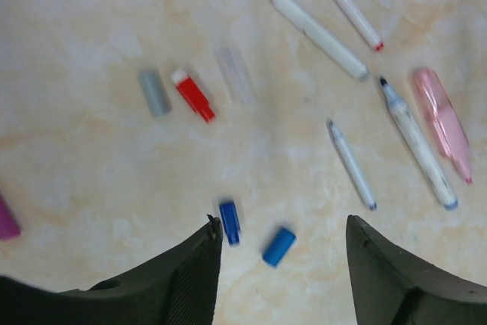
true width of the pink highlighter @ (x=440, y=116) - 0.025 m
the pink highlighter @ (x=440, y=116) end-to-end length - 0.119 m
